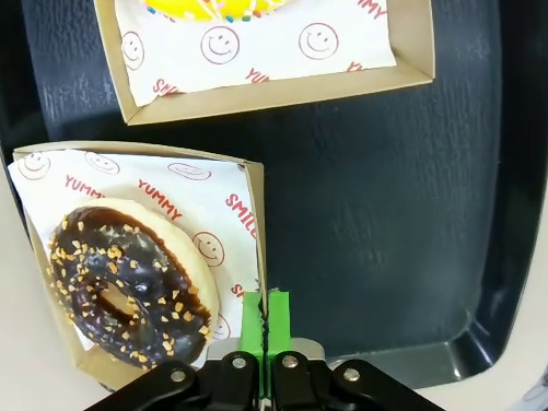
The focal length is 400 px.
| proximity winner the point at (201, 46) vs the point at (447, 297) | the point at (201, 46) |
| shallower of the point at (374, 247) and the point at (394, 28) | the point at (394, 28) |
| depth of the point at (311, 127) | 19.5 cm |
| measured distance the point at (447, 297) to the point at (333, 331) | 7.9 cm |
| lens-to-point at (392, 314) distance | 24.5 cm |
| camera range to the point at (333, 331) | 25.2 cm |
